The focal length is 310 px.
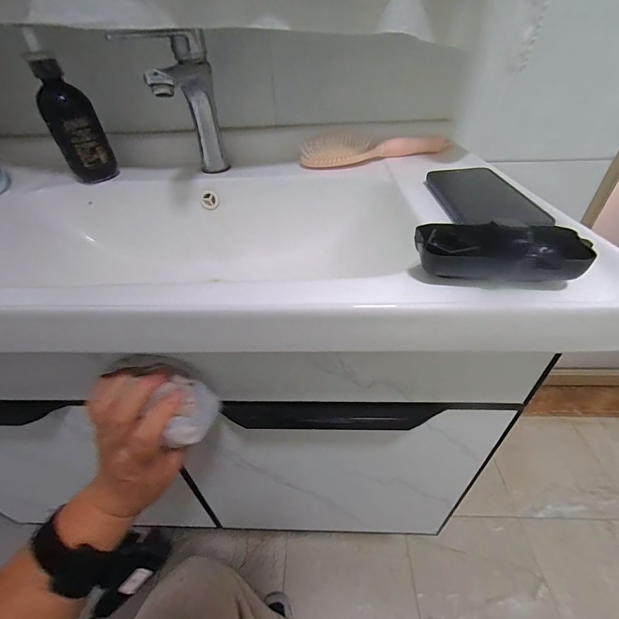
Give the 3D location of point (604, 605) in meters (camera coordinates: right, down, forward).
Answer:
(0.613, 0.615, 0.649)

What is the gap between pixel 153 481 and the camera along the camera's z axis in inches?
10.87

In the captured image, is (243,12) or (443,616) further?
(443,616)

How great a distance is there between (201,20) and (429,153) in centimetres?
35.8

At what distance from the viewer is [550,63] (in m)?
0.424

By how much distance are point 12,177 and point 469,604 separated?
1.155m

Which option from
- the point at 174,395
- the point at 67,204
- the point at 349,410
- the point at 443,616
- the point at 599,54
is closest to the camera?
the point at 174,395

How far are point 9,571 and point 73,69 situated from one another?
1.911 ft

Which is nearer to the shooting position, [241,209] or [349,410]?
[349,410]

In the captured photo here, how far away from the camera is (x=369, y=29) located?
35.5 cm

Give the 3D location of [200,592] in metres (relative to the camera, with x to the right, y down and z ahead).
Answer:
(-0.134, 0.348, 0.383)

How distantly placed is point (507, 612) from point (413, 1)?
41.39 inches

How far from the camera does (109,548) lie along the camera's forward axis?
26.9 cm

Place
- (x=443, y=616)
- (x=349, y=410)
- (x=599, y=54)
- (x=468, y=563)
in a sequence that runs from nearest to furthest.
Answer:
(x=349, y=410), (x=599, y=54), (x=443, y=616), (x=468, y=563)

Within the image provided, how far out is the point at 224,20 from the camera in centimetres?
34.5

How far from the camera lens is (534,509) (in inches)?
30.62

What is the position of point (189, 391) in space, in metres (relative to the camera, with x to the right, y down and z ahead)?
(-0.099, 0.068, 0.257)

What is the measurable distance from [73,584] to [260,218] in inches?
18.64

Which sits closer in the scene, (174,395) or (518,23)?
(174,395)

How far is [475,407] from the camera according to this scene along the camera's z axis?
0.299m

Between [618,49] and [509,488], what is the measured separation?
0.895 m

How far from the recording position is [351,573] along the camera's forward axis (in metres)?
0.711

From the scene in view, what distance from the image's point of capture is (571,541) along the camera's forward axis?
2.387 ft
